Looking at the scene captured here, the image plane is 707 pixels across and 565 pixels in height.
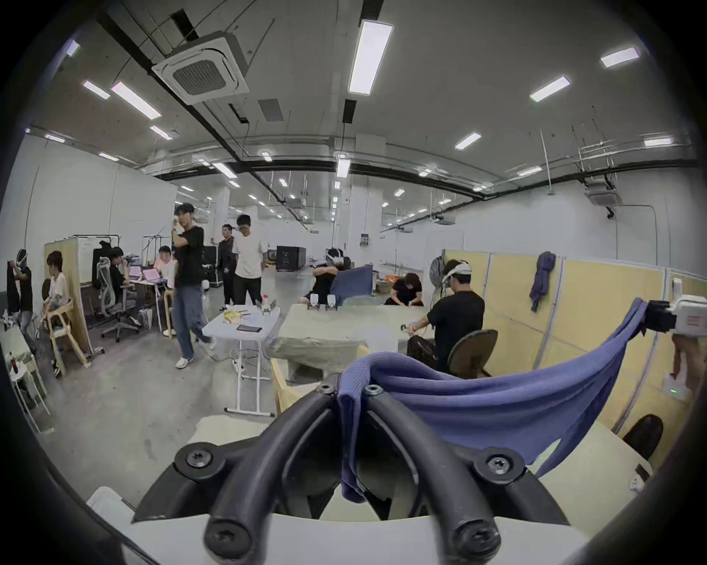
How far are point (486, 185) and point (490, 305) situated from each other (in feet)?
22.52

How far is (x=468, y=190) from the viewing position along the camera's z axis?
5.88m

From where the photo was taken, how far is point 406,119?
15.346 ft

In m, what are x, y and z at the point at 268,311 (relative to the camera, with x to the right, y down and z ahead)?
(-0.610, 0.196, 1.407)

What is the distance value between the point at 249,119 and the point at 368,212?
15.799 feet

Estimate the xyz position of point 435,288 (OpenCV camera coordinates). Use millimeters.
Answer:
(1292, 74, 3179)

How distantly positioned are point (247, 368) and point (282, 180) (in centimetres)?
715.1

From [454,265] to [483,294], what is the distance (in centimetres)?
103.4

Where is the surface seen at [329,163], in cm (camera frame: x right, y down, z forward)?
(-68.5, -337.1, 521.9)

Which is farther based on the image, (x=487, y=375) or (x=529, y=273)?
(x=487, y=375)

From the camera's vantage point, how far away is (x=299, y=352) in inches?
63.85

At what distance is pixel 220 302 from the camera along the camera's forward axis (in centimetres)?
400.0

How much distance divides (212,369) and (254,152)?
638.3 cm

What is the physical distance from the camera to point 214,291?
493.9cm

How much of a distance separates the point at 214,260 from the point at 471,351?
626.2 cm

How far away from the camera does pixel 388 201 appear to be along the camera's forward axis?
25.326 feet

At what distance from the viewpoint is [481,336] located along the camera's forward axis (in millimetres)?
1169

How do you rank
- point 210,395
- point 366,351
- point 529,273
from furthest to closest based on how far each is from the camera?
point 529,273 → point 210,395 → point 366,351

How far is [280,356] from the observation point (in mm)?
1604

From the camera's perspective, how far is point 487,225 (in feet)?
25.03

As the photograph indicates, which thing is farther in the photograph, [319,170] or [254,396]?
[319,170]

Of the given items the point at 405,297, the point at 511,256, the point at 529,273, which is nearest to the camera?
the point at 529,273

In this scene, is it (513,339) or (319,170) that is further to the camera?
(319,170)
